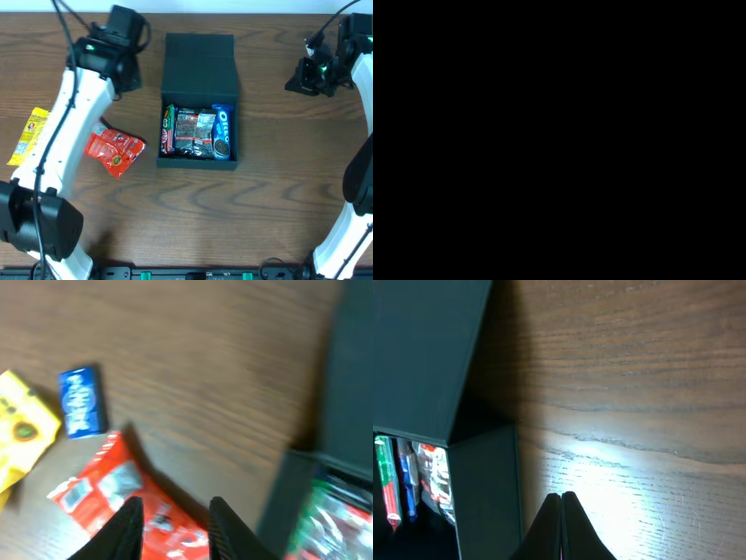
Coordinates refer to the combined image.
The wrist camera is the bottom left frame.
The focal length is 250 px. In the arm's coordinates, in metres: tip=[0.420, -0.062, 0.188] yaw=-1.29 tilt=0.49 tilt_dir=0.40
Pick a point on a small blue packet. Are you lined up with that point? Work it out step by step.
Small blue packet: pixel (82, 399)
Going straight down, the gripper lands at: (183, 455)
Offset right in the image ≈ -0.113 m
Offset up in the image ≈ 0.061 m
Image right, in the arm's axes = (cos(yaw), sin(yaw)) = (cos(-1.29), sin(-1.29)) = (0.277, -0.961)
Image up, in the arm's axes = (-sin(yaw), cos(yaw)) = (0.961, 0.277)
Move = offset right · image right + offset up · image up = -0.113 · (0.277, -0.961) + 0.061 · (0.961, 0.277) = (0.027, 0.125) m
Target = tip + move = (0.420, -0.062) + (0.027, 0.125) = (0.447, 0.063) m
Distance to move = √(0.027² + 0.125²) = 0.128 m
Lined up (within 0.02 m)? 0.128 ≥ 0.02, so no
